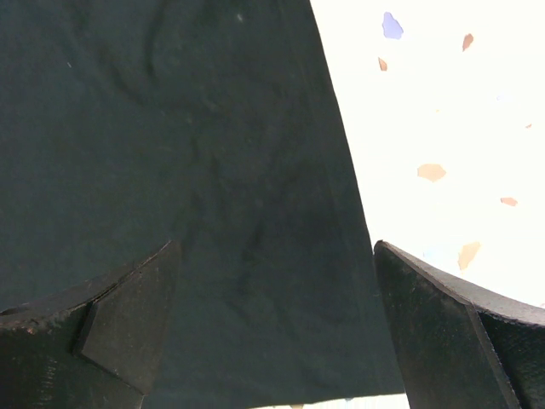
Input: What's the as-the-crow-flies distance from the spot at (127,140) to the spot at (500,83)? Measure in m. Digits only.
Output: 0.262
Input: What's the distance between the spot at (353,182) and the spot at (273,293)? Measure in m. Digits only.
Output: 0.105
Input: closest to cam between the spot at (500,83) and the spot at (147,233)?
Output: spot at (500,83)
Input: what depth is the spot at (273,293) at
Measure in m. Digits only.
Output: 0.263
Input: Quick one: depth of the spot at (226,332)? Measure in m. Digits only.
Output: 0.274
